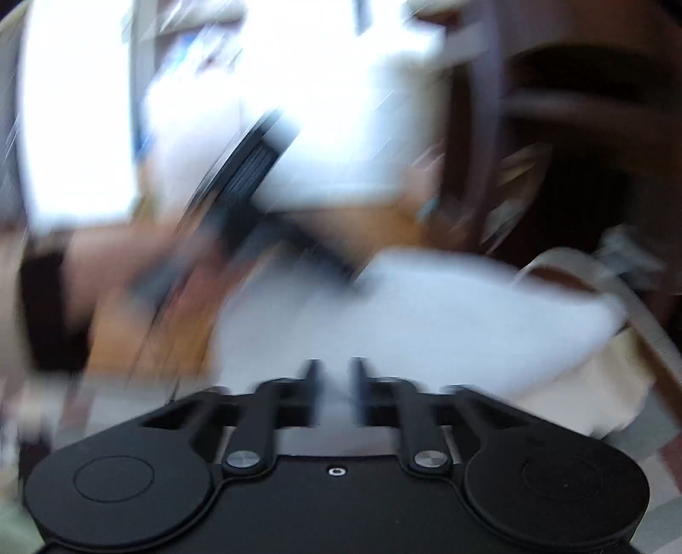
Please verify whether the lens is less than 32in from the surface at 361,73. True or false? false
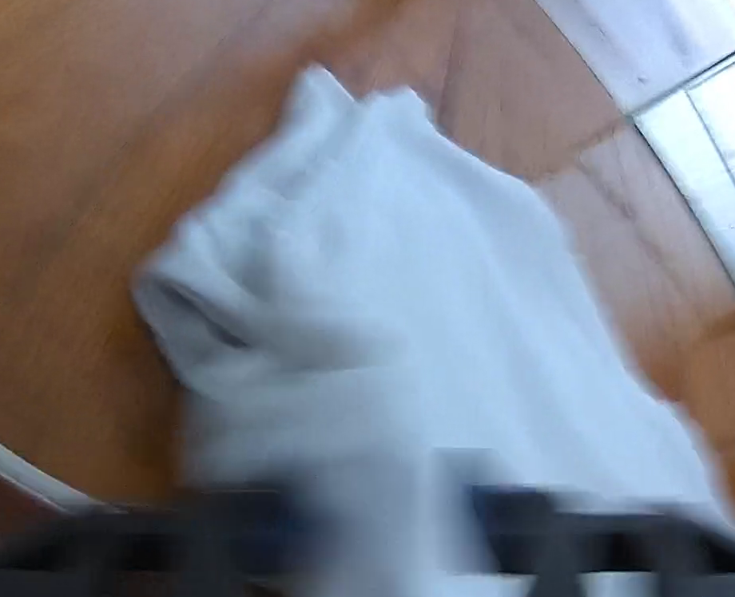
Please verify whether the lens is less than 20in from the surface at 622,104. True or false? false
